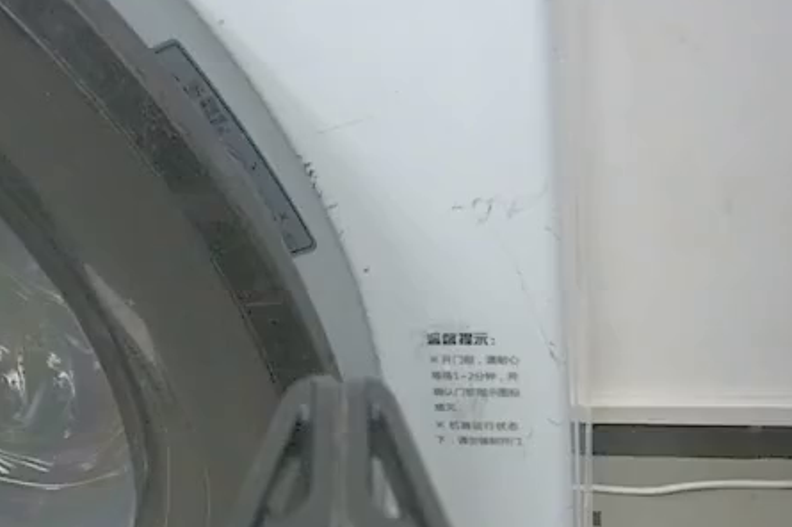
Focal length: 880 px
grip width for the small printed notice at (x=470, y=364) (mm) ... 30
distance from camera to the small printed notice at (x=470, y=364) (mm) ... 283
